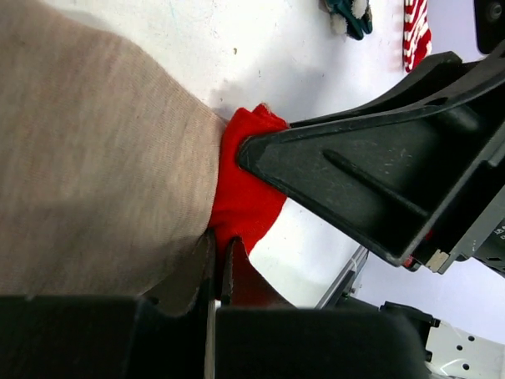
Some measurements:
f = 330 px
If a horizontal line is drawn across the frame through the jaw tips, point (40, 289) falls below it.
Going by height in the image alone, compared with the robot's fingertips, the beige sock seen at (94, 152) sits higher.
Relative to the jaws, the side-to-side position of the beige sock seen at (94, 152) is 1.4 inches left.
